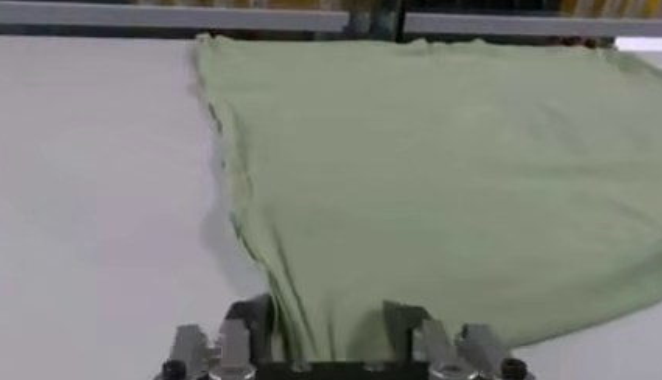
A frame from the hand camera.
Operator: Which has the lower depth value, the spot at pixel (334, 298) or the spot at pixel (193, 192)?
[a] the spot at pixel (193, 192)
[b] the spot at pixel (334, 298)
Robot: b
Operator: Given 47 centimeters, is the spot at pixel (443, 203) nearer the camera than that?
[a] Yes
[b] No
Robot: a
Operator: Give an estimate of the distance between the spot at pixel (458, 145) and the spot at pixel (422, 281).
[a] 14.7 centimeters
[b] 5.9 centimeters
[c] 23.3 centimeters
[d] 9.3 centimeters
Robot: a
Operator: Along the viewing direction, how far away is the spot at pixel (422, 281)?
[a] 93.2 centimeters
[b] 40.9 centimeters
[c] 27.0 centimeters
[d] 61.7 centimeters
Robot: c
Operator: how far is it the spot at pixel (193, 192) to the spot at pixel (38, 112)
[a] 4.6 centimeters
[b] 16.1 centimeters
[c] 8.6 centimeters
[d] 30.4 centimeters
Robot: b
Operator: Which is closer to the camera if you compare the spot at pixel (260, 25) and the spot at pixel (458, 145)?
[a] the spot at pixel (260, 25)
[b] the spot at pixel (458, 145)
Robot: b
